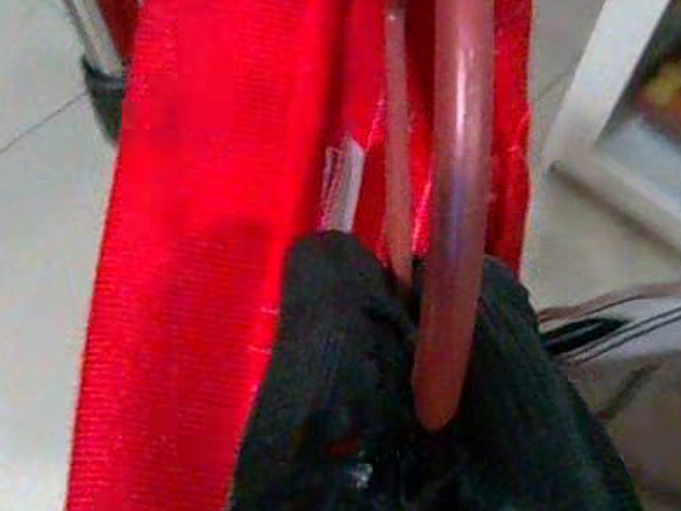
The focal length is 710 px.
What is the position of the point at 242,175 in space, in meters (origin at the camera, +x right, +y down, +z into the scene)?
(-0.017, -0.014, 0.124)

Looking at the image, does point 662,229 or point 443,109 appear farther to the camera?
point 662,229

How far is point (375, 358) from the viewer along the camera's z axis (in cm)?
6.7

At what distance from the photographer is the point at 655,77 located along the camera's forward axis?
89.6cm

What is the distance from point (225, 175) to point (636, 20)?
2.431 feet

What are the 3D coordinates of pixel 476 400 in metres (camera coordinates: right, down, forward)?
(0.012, 0.013, 0.064)

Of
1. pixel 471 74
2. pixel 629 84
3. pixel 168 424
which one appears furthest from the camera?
pixel 629 84

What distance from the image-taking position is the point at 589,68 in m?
0.830

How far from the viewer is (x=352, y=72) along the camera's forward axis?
0.429 feet

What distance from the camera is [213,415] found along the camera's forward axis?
0.374 ft

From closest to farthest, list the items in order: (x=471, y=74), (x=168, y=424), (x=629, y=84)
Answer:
1. (x=471, y=74)
2. (x=168, y=424)
3. (x=629, y=84)

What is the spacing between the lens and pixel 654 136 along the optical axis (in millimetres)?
944

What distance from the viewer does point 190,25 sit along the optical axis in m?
0.122

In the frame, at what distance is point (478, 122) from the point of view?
0.056m

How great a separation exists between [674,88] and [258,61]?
0.903 meters

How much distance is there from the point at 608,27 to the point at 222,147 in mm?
759

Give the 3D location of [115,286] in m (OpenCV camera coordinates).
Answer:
(-0.037, 0.005, 0.115)

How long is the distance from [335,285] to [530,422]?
0.087 feet

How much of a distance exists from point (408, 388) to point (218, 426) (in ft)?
0.185

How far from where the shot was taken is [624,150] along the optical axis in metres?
0.931

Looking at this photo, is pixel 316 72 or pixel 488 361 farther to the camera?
pixel 316 72

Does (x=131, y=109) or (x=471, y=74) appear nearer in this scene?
(x=471, y=74)

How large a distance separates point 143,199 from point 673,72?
922 millimetres
